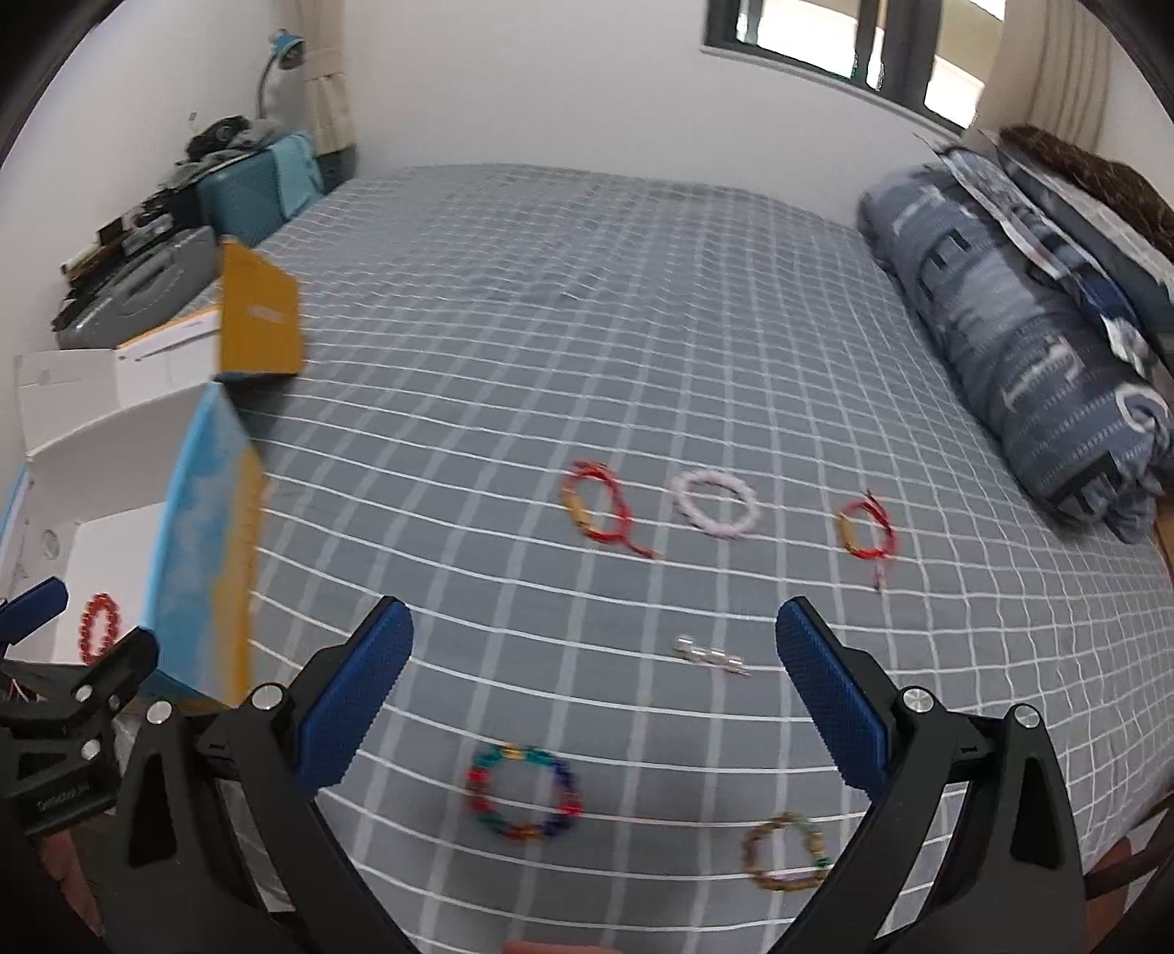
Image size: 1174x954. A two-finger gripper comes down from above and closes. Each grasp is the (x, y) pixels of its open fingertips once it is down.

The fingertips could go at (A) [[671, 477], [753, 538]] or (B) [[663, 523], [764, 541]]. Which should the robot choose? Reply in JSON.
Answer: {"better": "A", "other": "slips"}

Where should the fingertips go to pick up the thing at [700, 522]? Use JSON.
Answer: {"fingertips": [[666, 484], [762, 525]]}

